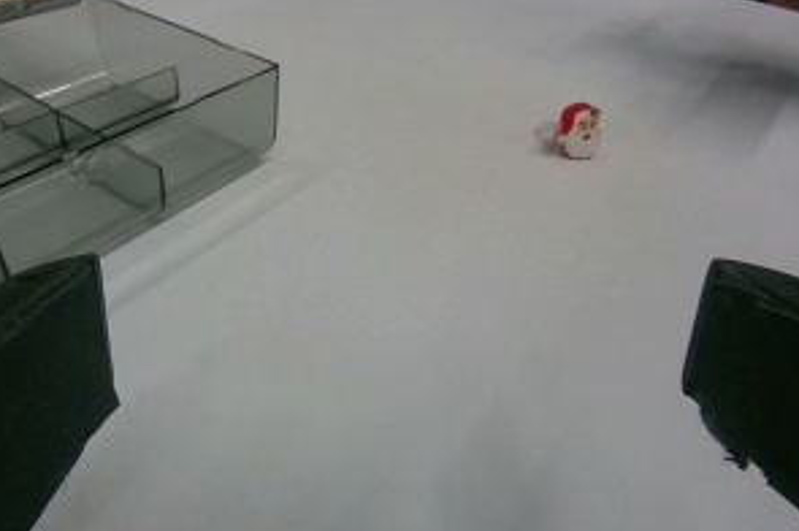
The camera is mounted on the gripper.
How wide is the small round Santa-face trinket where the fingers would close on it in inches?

0.8 in

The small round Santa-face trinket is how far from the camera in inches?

10.9 in

